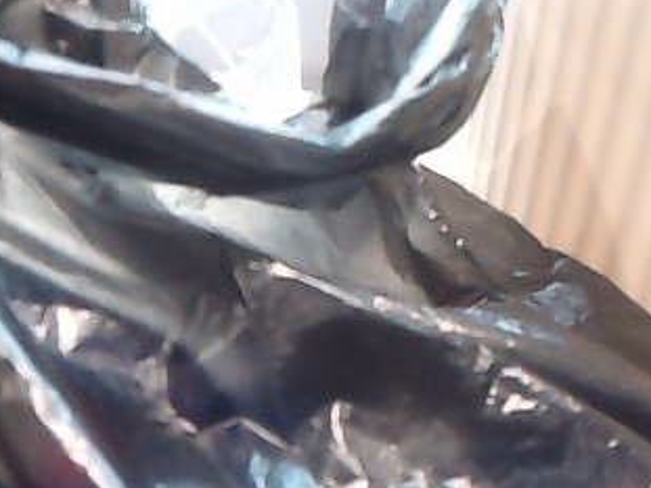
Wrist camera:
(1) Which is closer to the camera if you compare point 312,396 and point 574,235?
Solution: Point 312,396.
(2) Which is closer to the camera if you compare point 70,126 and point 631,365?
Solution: Point 70,126.
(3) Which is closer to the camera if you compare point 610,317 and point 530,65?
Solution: Point 610,317.
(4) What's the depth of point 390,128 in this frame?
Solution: Approximately 151 mm.
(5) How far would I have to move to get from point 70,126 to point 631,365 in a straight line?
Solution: Approximately 109 mm.
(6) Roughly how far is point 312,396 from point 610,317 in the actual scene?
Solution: Approximately 73 mm.
